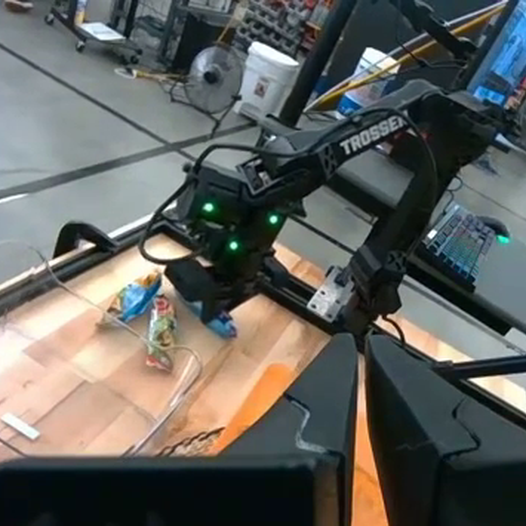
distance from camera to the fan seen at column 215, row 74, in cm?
About 373.6 cm.
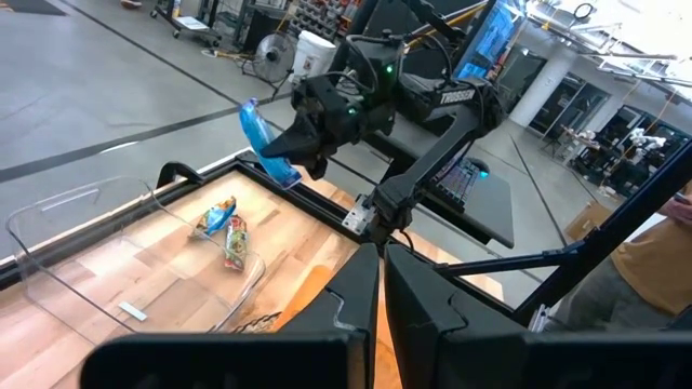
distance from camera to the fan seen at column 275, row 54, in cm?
About 373.4 cm.
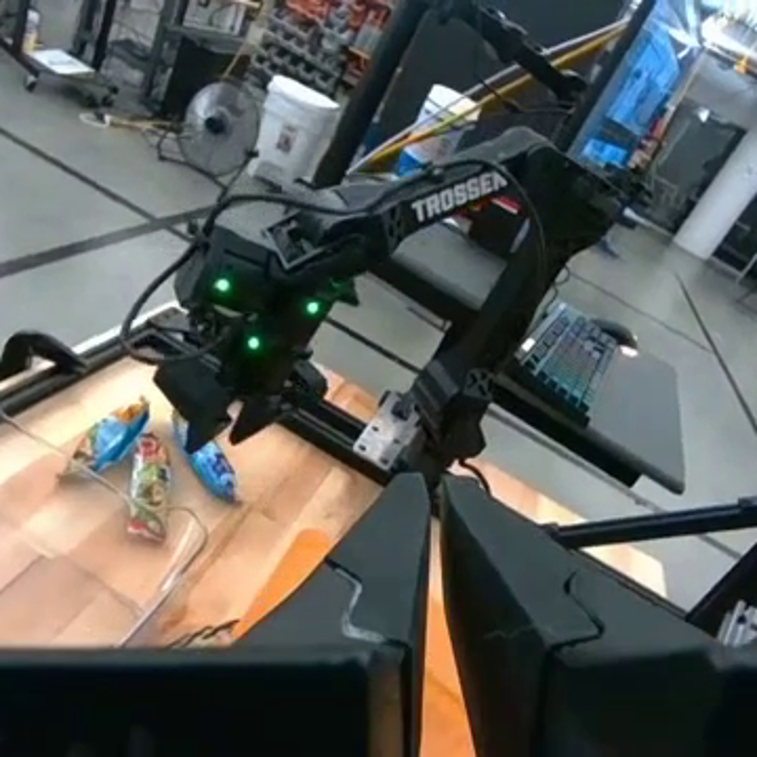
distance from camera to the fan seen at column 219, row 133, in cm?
About 377.7 cm.
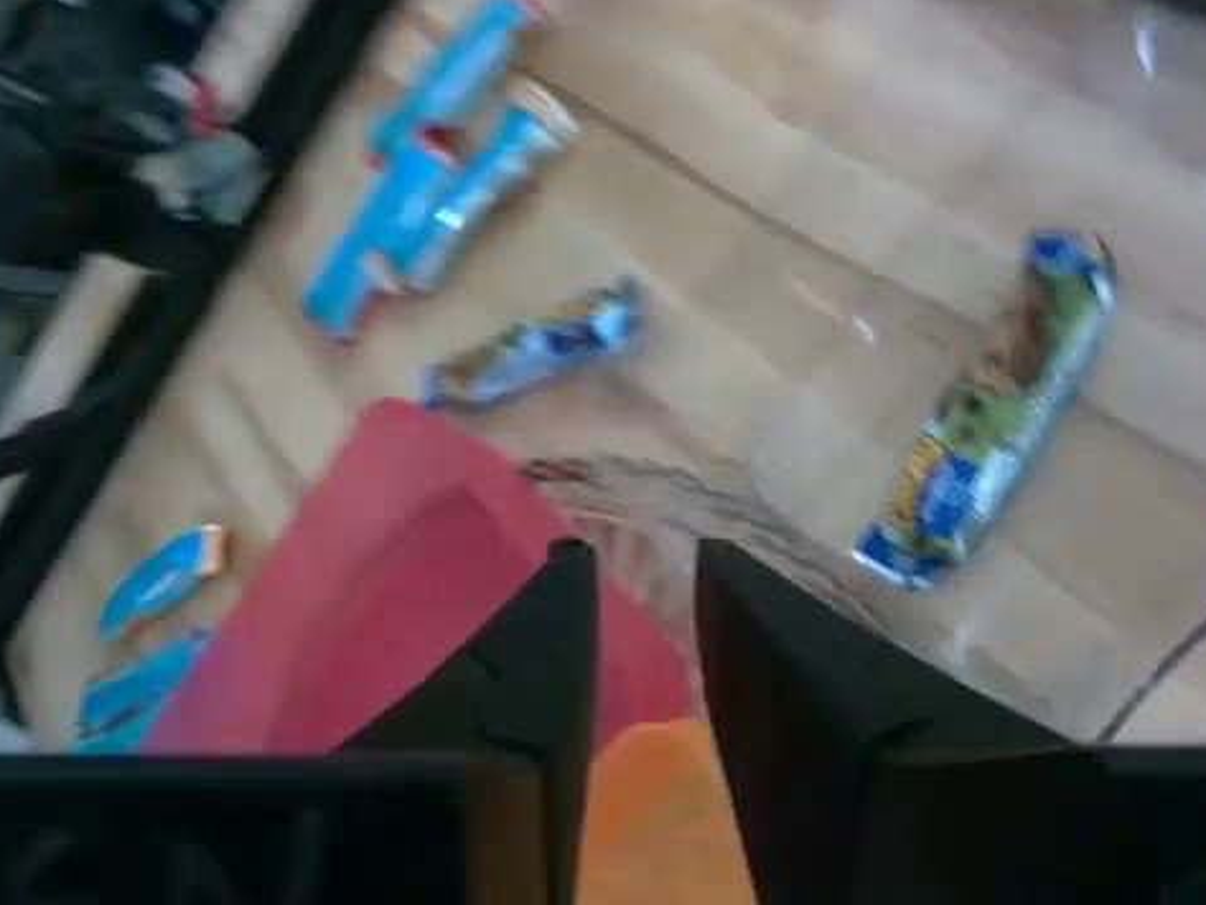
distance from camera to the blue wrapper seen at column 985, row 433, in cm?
About 27.6 cm.
